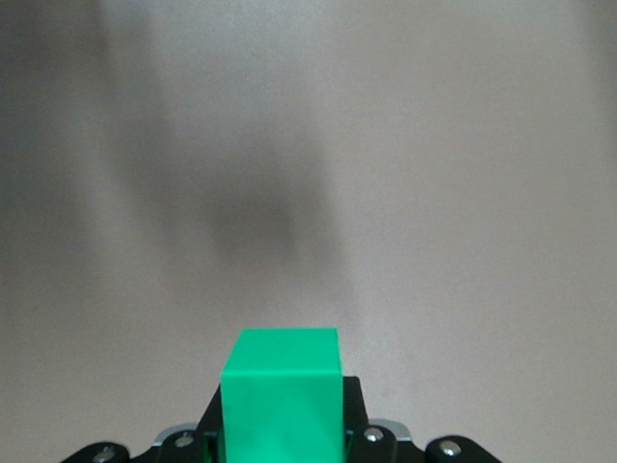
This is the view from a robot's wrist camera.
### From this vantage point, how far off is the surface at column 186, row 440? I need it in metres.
It's about 0.115 m away.

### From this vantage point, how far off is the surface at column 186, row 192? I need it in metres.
It's about 0.296 m away.

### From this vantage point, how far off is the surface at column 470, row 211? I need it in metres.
It's about 0.302 m away.

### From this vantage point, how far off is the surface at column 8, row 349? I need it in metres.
It's about 0.285 m away.

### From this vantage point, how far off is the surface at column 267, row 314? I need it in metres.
It's about 0.292 m away.

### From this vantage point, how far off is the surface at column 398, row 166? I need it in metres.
It's about 0.302 m away.

